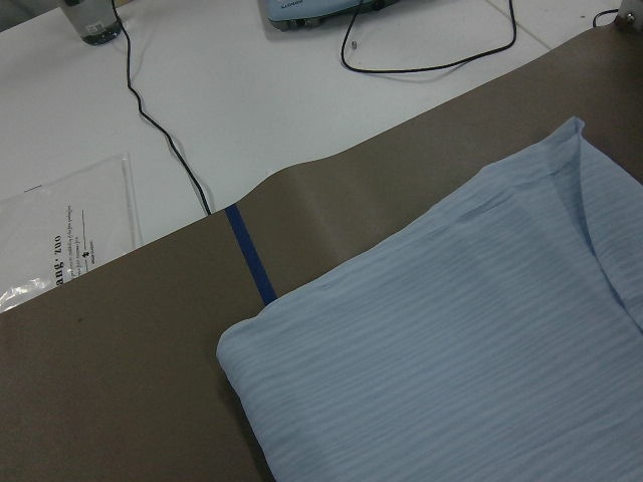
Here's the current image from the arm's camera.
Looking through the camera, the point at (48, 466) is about twelve inches away.
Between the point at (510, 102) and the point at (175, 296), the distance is twelve inches.
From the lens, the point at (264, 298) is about thirteen inches away.
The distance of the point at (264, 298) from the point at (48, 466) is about seven inches.
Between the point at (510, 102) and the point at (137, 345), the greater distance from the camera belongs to the point at (510, 102).
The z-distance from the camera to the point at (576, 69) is fifteen inches.
